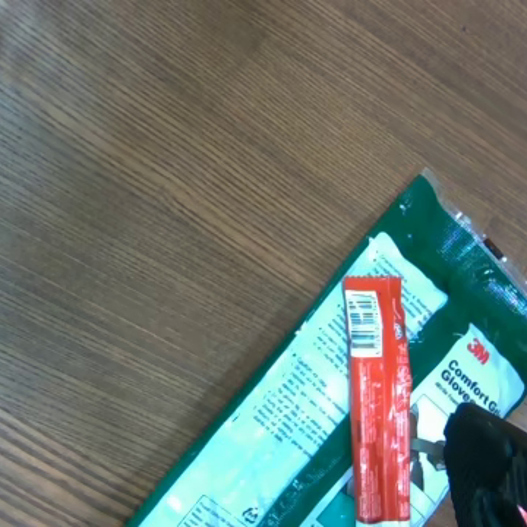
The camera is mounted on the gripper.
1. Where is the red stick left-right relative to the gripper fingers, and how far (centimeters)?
About 8.3 centimetres right, I think.
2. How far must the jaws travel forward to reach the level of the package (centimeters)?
10.5 centimetres forward.
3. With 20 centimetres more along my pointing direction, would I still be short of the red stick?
No.
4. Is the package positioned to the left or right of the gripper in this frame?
right
